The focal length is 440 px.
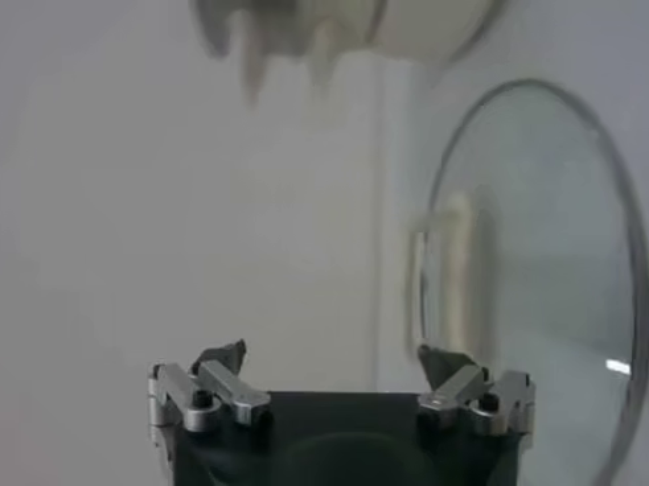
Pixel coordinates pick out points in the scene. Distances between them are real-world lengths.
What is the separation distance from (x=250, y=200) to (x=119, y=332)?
0.269 meters

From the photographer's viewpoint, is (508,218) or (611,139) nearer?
(611,139)

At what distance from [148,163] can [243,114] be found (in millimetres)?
160

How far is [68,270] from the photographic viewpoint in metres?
0.618

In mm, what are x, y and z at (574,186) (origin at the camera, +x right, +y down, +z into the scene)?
(133, -30, 234)

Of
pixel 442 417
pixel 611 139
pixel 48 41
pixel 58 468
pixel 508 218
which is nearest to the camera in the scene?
pixel 442 417

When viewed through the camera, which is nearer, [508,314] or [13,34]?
[508,314]

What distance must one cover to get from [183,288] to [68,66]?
380 millimetres

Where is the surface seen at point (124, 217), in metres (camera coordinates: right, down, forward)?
(-0.293, -0.038, 0.632)

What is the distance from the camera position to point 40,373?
603mm

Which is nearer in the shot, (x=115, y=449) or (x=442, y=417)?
(x=442, y=417)

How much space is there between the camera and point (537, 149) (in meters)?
0.261

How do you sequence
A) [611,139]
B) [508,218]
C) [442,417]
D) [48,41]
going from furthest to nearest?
[48,41] → [508,218] → [611,139] → [442,417]

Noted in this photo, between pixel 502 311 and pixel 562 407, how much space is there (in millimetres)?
72

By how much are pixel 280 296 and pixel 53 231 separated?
1.126 feet

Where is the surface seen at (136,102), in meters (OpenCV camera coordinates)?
(-0.283, -0.212, 0.651)

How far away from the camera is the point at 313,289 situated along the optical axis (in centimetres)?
65.1

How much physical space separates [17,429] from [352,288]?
516 millimetres

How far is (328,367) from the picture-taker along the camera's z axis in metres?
0.645

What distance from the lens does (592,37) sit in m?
0.226

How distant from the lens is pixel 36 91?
0.643 meters

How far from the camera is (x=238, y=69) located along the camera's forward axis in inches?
26.47

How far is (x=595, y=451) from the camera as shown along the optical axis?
21.6 centimetres
